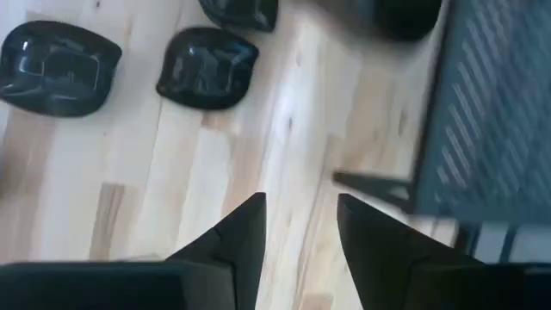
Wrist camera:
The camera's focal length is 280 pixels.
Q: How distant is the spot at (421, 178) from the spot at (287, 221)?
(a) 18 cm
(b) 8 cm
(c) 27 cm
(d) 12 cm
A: (a)
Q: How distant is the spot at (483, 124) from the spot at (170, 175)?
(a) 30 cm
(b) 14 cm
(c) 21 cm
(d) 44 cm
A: (a)
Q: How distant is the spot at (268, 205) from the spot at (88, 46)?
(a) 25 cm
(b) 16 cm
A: (a)
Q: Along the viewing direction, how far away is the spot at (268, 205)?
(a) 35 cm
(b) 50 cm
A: (a)
